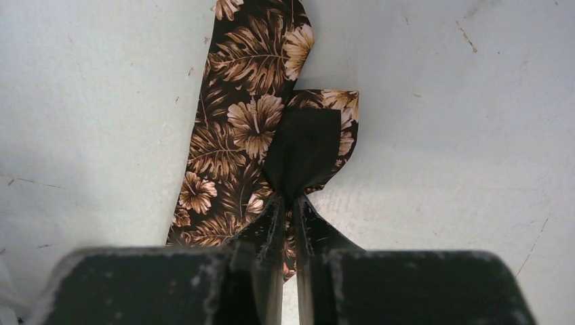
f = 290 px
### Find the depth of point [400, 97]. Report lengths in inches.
Depth: 4.9 inches.

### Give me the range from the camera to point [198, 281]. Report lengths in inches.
Depth: 1.3 inches.

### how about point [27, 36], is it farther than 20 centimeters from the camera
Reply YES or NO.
NO

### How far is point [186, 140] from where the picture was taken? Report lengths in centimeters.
Roughly 14.1 centimeters from the viewpoint.

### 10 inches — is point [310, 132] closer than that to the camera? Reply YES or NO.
YES

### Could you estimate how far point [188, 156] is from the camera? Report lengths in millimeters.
Around 144 millimeters.

